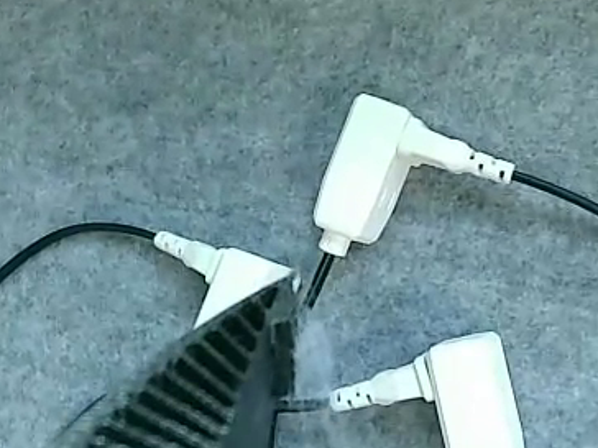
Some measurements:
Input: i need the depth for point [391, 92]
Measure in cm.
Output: 28.2 centimetres.
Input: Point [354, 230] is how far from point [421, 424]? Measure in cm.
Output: 7.3 centimetres.
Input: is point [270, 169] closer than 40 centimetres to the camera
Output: Yep.
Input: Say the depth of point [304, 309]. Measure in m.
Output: 0.282 metres.
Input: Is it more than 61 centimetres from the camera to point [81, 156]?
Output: Nope.
